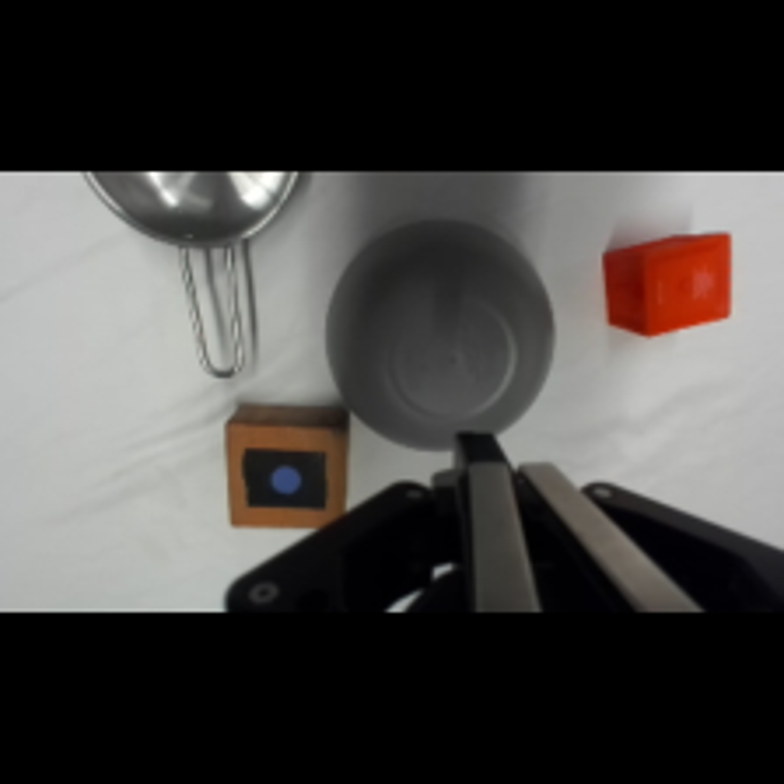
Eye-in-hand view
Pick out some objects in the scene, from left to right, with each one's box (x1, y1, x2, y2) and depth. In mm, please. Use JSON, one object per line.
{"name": "metal strainer", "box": [84, 172, 298, 378], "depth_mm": 287}
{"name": "orange wooden block", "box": [228, 406, 350, 528], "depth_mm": 325}
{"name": "gray bowl", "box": [326, 220, 556, 452], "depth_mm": 276}
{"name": "red block", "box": [606, 234, 732, 336], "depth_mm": 288}

